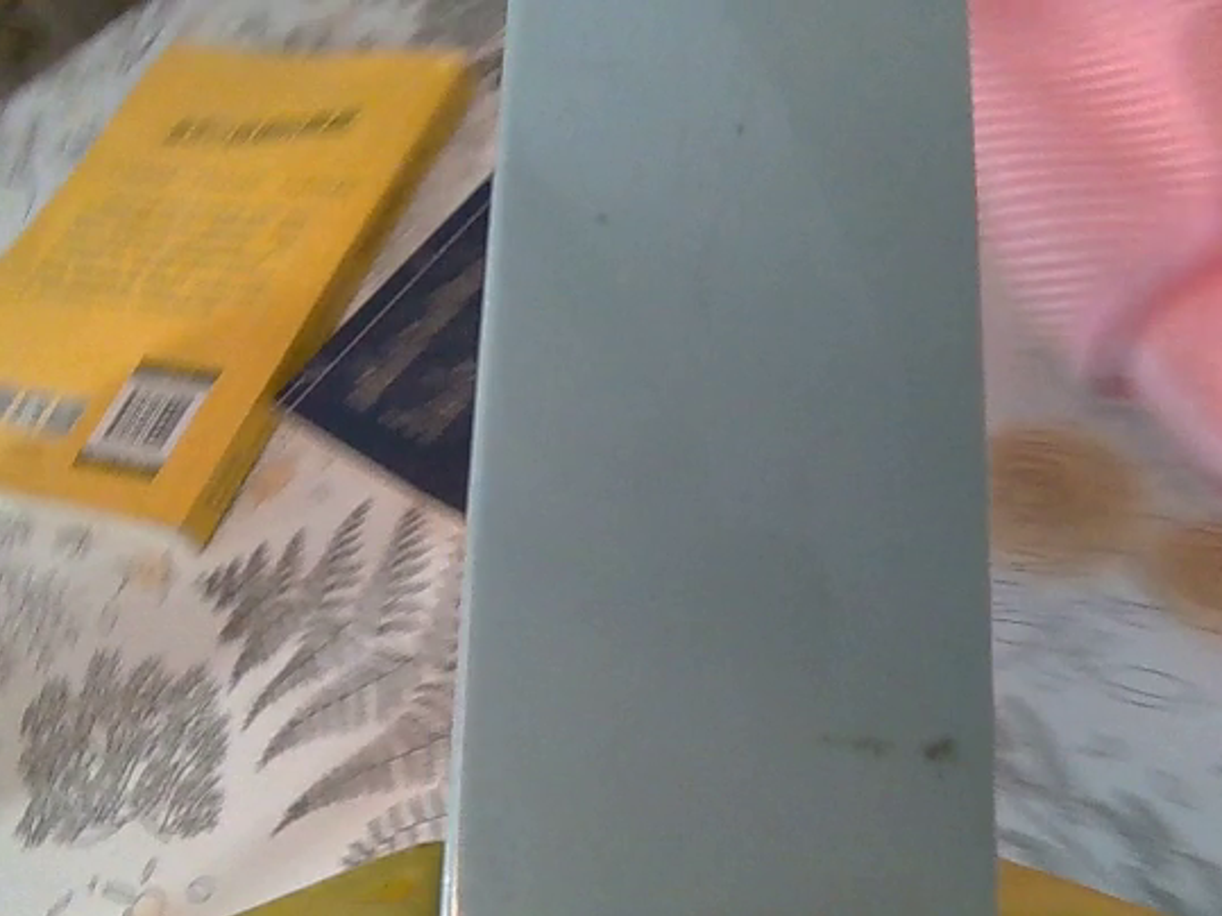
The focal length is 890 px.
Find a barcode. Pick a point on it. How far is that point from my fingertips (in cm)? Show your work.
Where the fingertips would meet: pixel (666, 880), depth ≈ 9.3 cm
Barcode: pixel (146, 420), depth ≈ 26.8 cm
Ahead = object depth - fingertip depth = 26.8 - 9.3 = 17.5 cm
Right of the fingertips ≈ -15.7 cm
Down from the fingertips ≈ -7.3 cm
Straight-line distance = sqrt(ahead^2 + right^2 + down^2) = sqrt(17.5^2 + (-15.7)^2 + (-7.3)^2) = 24.6 cm
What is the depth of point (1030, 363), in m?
0.225
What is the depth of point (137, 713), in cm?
23.4
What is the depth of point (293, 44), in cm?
39.3
